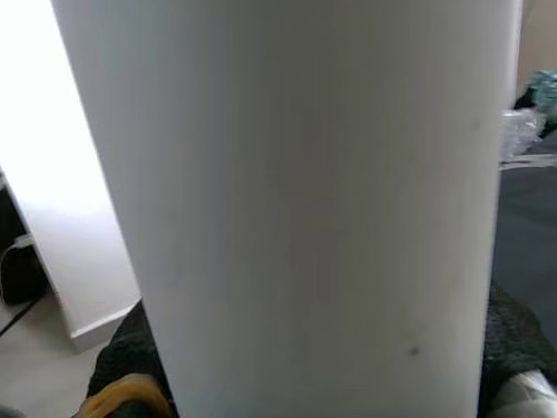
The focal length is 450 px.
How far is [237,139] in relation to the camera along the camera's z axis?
0.049 meters

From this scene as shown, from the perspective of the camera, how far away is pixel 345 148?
0.049 meters

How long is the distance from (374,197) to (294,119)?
0.013 metres

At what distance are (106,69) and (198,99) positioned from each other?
0.040 feet

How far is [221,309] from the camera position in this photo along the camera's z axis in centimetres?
5.6

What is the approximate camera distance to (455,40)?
0.048 m

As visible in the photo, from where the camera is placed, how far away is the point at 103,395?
6.1 cm

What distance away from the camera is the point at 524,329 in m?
0.069

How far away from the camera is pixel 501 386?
6.3 cm

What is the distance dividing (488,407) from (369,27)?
54 mm

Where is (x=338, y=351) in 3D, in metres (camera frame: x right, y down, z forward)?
(0.008, 0.018, 0.057)

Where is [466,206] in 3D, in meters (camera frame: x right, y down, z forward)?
(0.023, 0.000, 0.055)

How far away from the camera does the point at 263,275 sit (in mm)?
53

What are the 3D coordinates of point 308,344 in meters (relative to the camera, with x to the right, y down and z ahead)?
(0.004, 0.017, 0.056)

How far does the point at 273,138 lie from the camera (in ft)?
0.159

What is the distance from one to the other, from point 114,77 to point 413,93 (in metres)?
0.033
